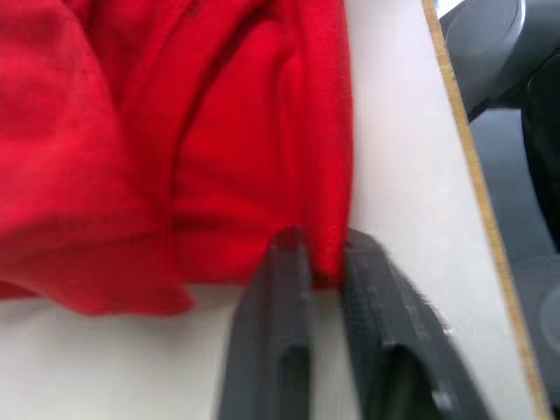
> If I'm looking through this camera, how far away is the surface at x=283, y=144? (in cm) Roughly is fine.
About 10 centimeters.
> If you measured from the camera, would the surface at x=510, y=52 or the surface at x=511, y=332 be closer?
The surface at x=511, y=332.
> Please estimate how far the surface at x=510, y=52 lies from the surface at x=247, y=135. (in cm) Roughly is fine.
About 28 centimeters.
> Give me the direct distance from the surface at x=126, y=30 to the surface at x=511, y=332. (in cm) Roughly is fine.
About 15 centimeters.
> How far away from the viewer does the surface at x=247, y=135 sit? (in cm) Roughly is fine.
About 11 centimeters.
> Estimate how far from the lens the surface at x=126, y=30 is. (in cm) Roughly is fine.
About 12 centimeters.
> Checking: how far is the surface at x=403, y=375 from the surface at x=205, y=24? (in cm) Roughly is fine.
About 12 centimeters.
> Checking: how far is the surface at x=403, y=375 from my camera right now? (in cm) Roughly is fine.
About 6 centimeters.
